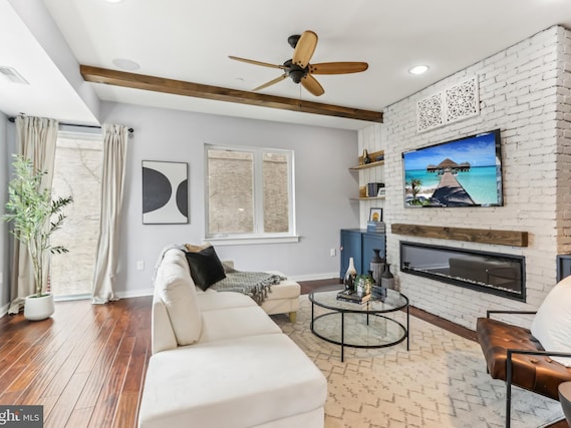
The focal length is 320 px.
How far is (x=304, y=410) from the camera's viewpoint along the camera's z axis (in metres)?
1.46

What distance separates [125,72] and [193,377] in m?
3.32

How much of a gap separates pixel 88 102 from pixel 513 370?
449 cm

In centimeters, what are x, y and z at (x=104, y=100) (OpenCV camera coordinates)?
(-240, -151, 428)

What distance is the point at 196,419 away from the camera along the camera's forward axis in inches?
50.6

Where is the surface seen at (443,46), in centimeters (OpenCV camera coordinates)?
(148, -158, 292)

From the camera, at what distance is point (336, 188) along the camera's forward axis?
561 centimetres

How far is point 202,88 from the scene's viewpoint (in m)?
3.82

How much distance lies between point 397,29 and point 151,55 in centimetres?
233

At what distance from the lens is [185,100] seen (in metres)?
4.21

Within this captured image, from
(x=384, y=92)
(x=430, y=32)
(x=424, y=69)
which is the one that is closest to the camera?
(x=430, y=32)

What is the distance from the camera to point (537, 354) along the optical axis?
60.4 inches

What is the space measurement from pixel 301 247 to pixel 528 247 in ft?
10.7

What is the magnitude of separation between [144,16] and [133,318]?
2.98 m

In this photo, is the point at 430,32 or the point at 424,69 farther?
the point at 424,69

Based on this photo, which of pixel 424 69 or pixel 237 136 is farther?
pixel 237 136

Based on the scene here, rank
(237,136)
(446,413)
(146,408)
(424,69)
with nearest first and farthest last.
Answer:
(146,408)
(446,413)
(424,69)
(237,136)

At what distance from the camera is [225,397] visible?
4.43ft

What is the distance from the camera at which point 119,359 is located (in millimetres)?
2598

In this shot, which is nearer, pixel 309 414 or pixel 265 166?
pixel 309 414

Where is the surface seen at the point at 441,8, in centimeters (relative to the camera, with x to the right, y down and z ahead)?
(119, -158, 238)

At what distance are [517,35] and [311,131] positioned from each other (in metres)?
3.17

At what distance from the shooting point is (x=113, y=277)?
422cm
